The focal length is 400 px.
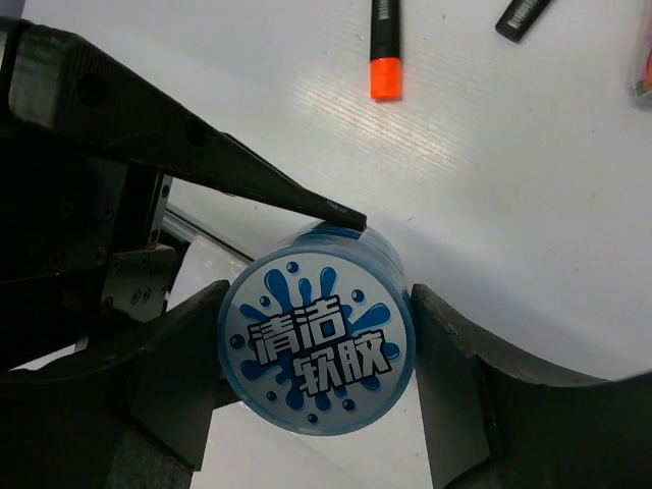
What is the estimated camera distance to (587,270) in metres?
0.33

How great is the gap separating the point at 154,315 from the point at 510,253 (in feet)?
0.95

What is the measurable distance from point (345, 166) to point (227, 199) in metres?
0.14

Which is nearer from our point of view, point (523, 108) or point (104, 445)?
point (104, 445)

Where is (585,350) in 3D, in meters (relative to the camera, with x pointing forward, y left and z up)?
(0.335, -0.212, -0.093)

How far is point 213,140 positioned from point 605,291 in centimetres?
34.0

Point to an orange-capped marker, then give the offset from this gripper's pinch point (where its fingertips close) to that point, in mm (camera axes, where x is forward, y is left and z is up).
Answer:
[386,46], offset (201, -51, 191)

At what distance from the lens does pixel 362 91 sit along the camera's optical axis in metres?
0.37

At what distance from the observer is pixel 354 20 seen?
14.57 inches

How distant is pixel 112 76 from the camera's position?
94 millimetres

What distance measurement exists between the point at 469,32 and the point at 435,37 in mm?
28

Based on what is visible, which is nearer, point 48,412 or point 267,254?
point 48,412

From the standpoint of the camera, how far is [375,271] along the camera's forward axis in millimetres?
117

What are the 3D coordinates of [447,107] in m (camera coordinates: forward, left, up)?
(0.352, -0.100, 0.119)

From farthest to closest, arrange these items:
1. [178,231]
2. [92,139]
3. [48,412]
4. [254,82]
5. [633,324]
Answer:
1. [178,231]
2. [254,82]
3. [633,324]
4. [92,139]
5. [48,412]

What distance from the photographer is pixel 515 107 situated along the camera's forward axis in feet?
1.10

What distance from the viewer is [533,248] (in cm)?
34.1

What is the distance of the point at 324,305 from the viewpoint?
0.12 metres
